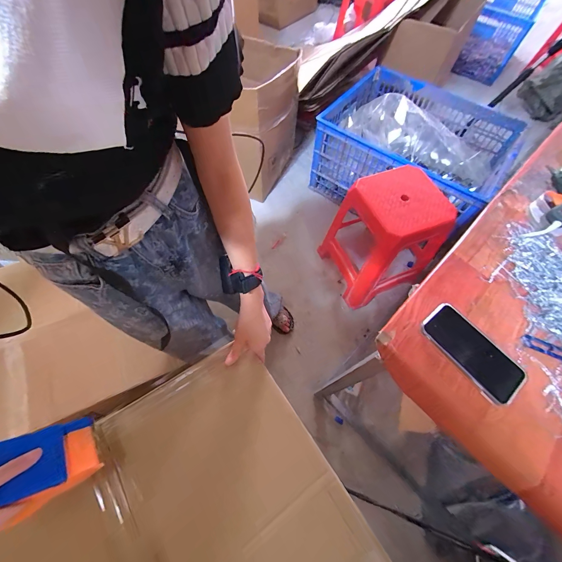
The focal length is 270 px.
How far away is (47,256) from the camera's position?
32.7 centimetres

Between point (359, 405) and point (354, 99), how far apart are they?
152.8cm

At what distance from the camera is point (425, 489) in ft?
3.192

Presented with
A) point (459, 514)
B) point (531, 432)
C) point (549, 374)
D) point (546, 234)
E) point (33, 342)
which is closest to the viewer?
point (531, 432)

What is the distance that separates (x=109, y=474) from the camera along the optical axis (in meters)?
0.405

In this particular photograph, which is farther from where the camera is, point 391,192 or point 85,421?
point 391,192

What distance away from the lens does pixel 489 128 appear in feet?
4.345

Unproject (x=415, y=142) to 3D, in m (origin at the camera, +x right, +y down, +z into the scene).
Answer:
(0.658, -0.678, 1.322)

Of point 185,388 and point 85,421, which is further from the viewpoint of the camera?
point 185,388

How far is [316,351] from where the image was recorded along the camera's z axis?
3.948 feet

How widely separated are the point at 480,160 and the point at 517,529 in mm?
1377

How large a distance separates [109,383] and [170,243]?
676 mm

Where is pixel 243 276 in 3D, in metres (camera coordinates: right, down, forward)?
(-0.058, -0.007, 0.421)

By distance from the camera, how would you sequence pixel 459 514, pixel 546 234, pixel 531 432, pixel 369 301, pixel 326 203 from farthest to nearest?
pixel 326 203, pixel 369 301, pixel 459 514, pixel 546 234, pixel 531 432

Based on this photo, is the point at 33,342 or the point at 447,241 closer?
the point at 33,342

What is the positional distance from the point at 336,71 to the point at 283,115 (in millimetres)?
625

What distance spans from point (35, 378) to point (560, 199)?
4.201 feet

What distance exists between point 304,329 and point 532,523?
0.902 metres

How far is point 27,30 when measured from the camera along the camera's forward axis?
0.359ft

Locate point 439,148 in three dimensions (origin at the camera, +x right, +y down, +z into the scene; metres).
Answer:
(0.810, -0.673, 1.377)

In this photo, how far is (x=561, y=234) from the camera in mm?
527

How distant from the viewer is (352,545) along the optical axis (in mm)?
378

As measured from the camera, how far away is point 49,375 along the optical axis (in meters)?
0.743
